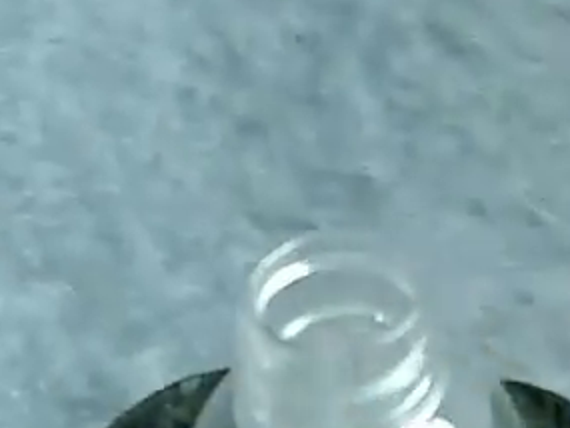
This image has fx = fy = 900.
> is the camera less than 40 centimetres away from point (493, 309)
Yep
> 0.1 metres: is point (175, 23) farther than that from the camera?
Yep
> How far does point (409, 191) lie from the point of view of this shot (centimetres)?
Close to 23.2 centimetres.
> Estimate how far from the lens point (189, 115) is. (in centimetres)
23.9 centimetres or so.
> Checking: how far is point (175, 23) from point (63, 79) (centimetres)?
About 3.2 centimetres.
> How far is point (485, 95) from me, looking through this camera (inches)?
I'd say 9.4 inches.
